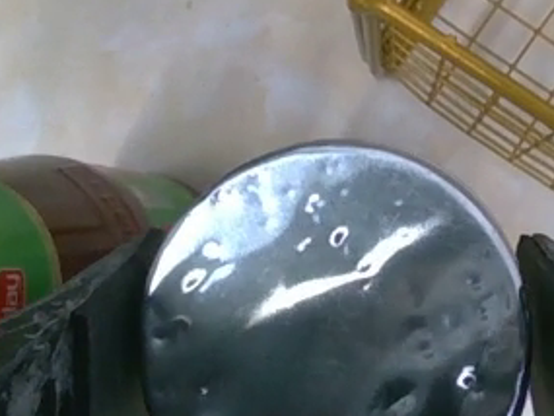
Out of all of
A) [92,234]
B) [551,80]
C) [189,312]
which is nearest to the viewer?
[189,312]

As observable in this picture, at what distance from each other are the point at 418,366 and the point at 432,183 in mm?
25

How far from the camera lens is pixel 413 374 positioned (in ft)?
0.380

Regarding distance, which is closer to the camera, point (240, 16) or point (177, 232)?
point (177, 232)

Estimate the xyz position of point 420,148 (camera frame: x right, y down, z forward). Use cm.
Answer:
(4.6, -1.9, 26.5)

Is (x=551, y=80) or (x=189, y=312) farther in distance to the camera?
(x=551, y=80)

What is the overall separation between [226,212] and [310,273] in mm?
15

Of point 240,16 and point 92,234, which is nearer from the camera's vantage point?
point 92,234

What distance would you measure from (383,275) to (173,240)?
30mm

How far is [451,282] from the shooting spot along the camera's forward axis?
0.380 ft

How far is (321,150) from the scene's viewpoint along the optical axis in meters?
0.121

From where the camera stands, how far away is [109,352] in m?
0.117

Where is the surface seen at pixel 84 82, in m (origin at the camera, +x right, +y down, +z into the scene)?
(-0.063, -0.042, 0.282)

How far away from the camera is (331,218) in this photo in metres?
0.119

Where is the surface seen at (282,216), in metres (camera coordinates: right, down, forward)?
(0.001, 0.001, 0.120)

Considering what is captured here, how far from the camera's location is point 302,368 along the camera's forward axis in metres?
0.118

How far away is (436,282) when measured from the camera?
116 mm

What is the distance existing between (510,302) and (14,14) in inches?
8.75

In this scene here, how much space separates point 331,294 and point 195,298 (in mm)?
19

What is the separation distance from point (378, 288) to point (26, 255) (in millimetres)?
59

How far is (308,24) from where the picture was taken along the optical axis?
0.271 meters

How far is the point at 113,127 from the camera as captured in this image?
0.280m

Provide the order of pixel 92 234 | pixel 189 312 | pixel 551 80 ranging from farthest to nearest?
1. pixel 551 80
2. pixel 92 234
3. pixel 189 312
